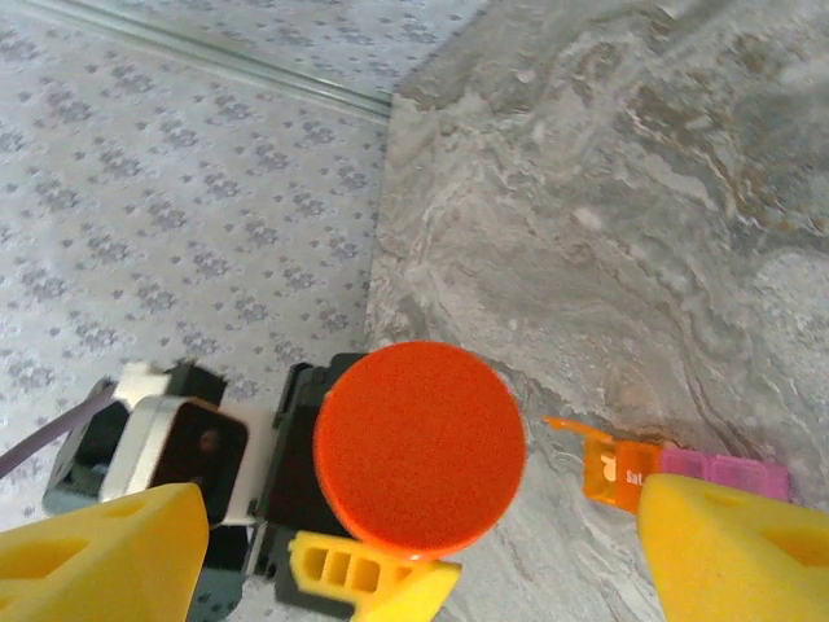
the round cap distance along gripper axis ... 22 millimeters
